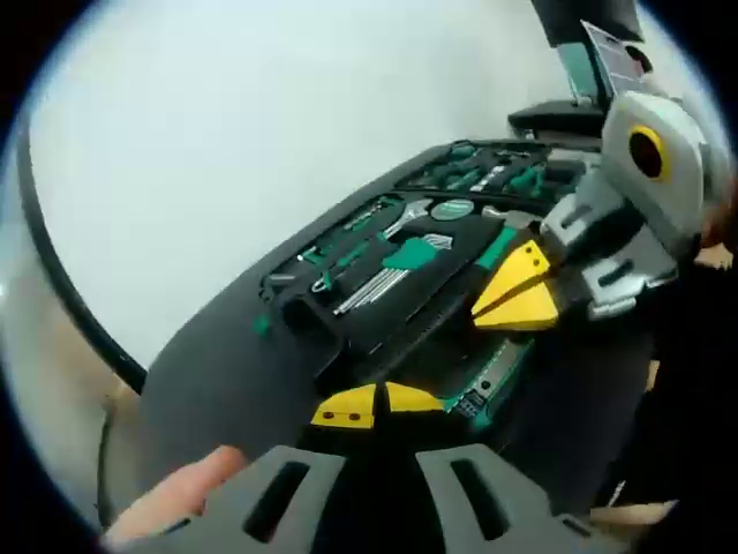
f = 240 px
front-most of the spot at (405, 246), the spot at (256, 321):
spot at (405, 246)
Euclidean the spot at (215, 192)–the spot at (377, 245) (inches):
17.4
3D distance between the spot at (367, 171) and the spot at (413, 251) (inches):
20.2
